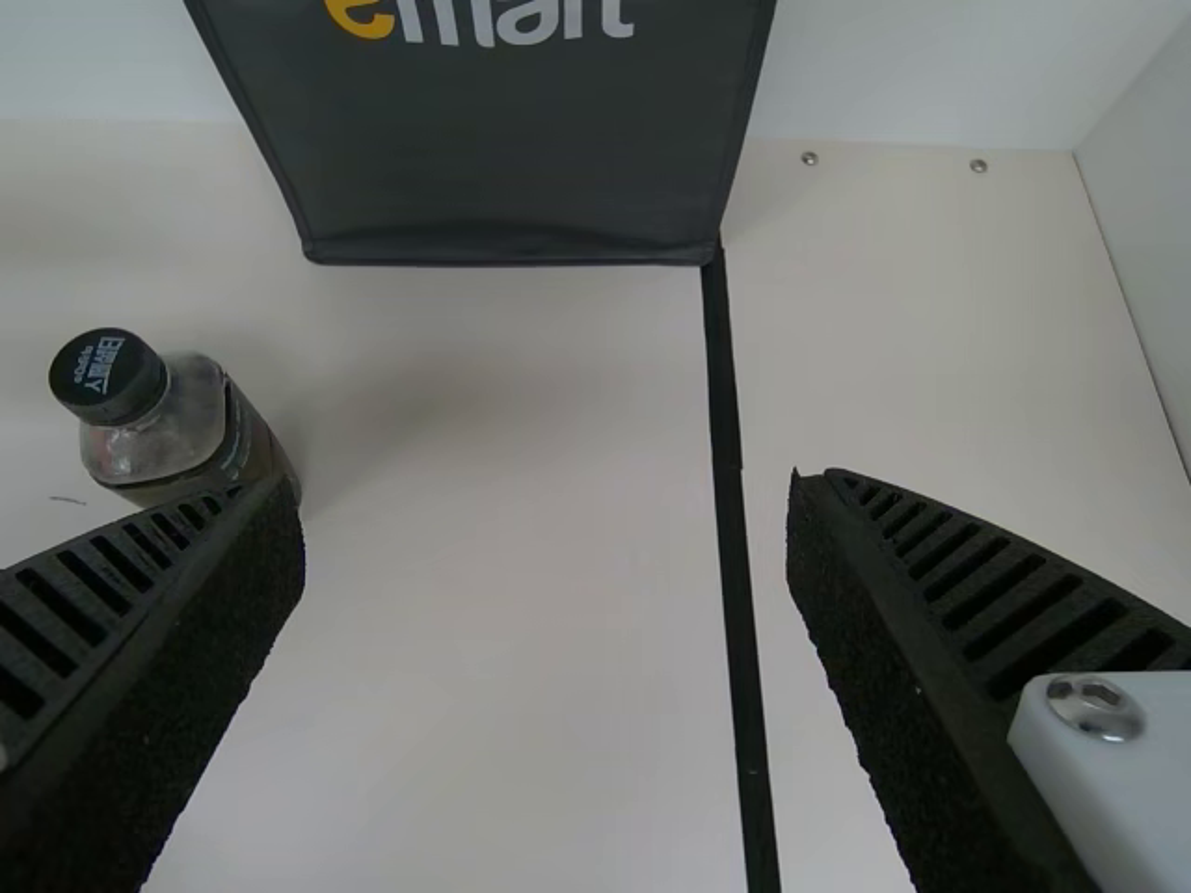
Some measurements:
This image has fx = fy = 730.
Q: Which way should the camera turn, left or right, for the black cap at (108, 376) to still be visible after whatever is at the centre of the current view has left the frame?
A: left
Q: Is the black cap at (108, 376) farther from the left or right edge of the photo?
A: right
